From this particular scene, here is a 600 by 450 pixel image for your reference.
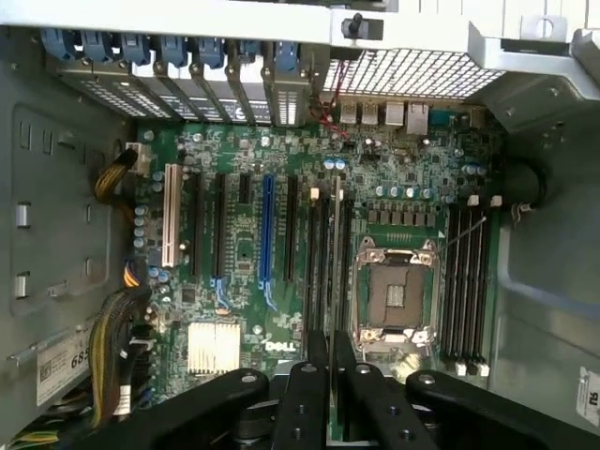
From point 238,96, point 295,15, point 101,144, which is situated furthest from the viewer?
point 101,144

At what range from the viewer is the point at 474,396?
92 mm

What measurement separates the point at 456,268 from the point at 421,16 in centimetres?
22.4

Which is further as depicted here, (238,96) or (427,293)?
(427,293)

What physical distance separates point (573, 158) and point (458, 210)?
9.4 cm

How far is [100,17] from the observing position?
16.5 centimetres

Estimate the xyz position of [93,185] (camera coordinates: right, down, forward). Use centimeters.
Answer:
(-15.0, -3.2, 26.6)

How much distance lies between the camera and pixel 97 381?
244mm

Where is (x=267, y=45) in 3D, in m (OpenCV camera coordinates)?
(-0.018, -0.102, 0.205)

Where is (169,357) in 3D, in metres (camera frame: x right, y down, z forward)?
(-0.116, 0.114, 0.326)

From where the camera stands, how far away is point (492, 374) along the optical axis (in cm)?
33.0

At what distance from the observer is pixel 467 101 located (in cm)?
28.8

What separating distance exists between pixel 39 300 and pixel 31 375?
1.72 inches

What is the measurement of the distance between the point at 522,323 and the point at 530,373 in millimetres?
38

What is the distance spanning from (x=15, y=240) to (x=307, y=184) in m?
0.21

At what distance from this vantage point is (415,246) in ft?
1.08

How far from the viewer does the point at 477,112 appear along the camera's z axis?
0.30m

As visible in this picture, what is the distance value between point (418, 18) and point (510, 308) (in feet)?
0.83

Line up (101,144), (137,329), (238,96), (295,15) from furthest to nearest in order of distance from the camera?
(137,329) → (101,144) → (238,96) → (295,15)

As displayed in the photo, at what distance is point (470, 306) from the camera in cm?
32.7

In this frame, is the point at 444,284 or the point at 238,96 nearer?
the point at 238,96

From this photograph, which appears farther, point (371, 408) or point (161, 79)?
point (161, 79)

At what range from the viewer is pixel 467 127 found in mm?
319
